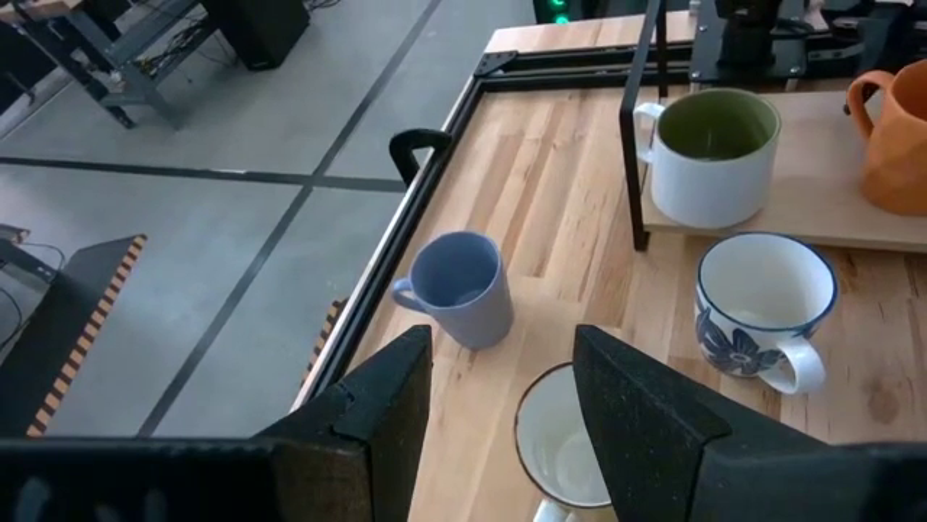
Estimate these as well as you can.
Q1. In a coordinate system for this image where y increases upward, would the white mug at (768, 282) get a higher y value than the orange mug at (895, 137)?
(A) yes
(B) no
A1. B

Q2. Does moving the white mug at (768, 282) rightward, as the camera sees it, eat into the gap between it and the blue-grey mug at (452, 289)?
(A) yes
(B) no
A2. B

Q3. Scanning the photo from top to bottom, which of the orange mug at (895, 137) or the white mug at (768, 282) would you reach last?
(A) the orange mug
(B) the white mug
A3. B

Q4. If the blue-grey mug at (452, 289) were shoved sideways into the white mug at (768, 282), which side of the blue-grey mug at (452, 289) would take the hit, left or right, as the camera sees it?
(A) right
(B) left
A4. A

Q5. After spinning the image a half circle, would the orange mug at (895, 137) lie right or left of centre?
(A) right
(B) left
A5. B

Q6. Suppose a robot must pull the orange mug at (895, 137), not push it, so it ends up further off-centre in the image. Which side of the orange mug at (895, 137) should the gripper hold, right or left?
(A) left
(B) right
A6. B

